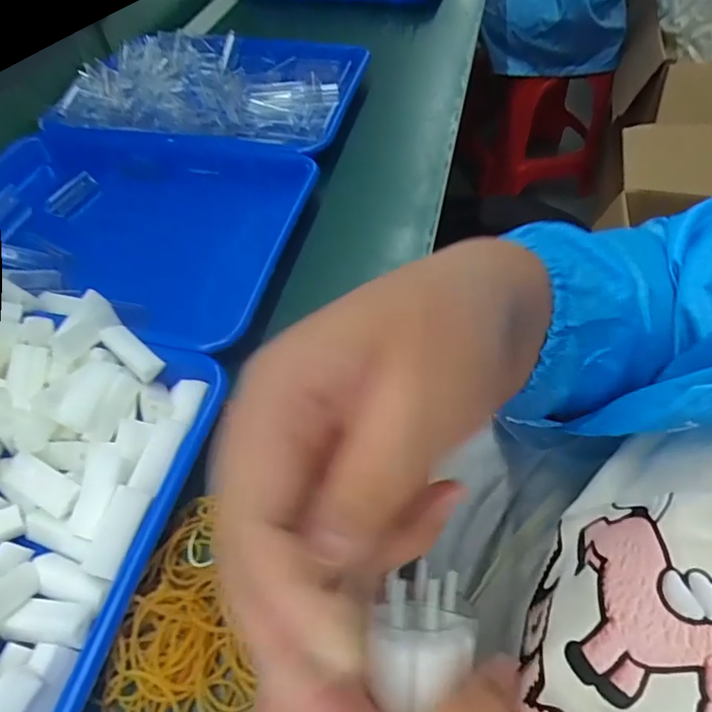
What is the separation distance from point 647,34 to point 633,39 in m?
0.044

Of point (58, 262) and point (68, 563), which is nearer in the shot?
point (68, 563)

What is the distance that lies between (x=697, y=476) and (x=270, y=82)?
22.34 inches

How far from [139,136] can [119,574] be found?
0.432 meters

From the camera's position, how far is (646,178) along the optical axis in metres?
1.000

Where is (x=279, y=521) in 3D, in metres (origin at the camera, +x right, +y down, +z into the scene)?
(-0.020, 0.043, 0.134)

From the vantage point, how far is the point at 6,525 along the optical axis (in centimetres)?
28.6

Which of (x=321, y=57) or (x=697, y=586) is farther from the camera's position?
(x=321, y=57)

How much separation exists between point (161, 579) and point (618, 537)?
22.8cm

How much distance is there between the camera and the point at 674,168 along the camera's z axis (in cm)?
100.4

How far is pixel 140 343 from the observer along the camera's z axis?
343mm

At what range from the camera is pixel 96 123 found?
54.6 centimetres

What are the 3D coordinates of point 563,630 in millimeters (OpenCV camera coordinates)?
(79, 105, 195)

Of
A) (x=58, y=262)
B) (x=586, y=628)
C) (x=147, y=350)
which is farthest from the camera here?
(x=58, y=262)

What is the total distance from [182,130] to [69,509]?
0.393 m

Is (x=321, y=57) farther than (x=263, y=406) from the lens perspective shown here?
Yes

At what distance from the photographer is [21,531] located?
0.286m

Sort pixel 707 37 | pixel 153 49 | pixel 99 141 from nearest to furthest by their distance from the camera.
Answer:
pixel 99 141, pixel 153 49, pixel 707 37

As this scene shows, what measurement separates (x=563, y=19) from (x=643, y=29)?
31.8 centimetres

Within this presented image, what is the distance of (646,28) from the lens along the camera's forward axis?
1348 mm

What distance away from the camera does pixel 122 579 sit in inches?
10.24

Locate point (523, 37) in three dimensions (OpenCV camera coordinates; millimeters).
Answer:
(408, -774, 1243)

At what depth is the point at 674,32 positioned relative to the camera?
1.120 meters
